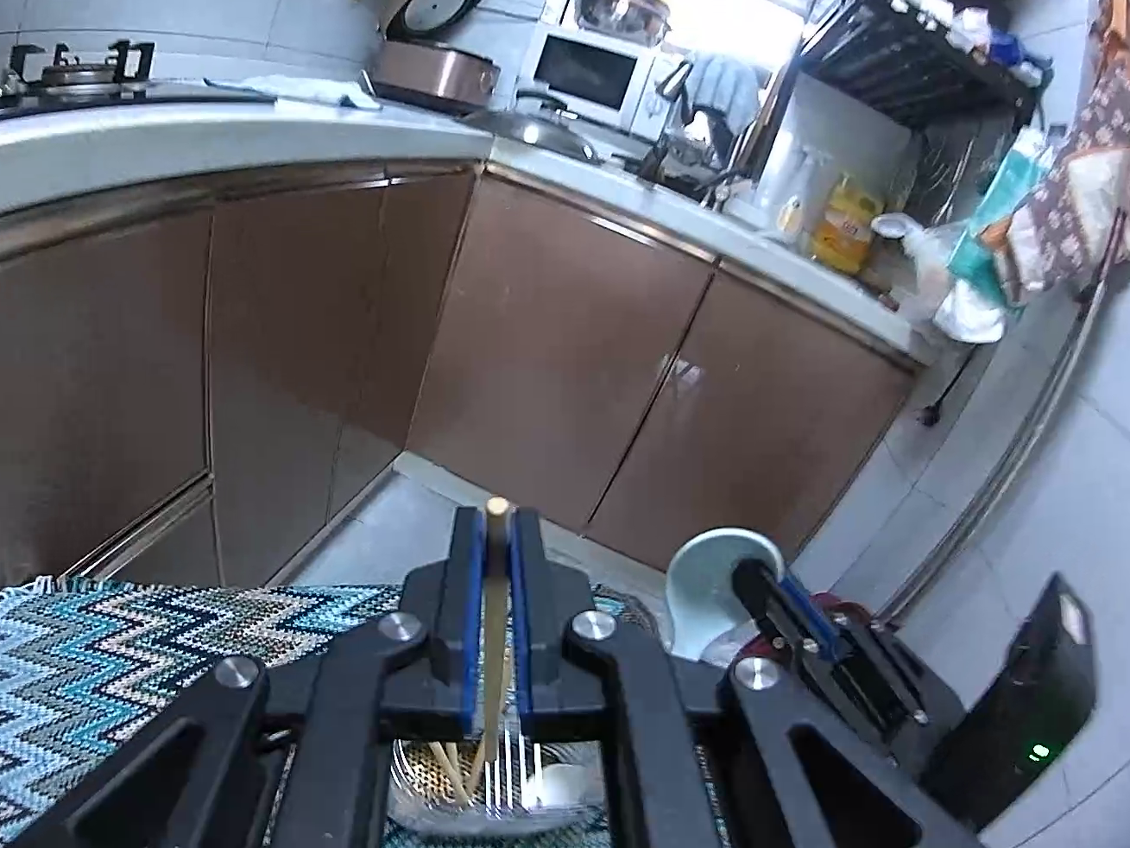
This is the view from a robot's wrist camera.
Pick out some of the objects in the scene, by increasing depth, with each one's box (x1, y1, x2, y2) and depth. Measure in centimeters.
- metal wok lid: [464, 110, 599, 164], 93.2 cm
- yellow oil bottle: [810, 174, 883, 275], 110.3 cm
- white microwave: [516, 22, 682, 142], 121.6 cm

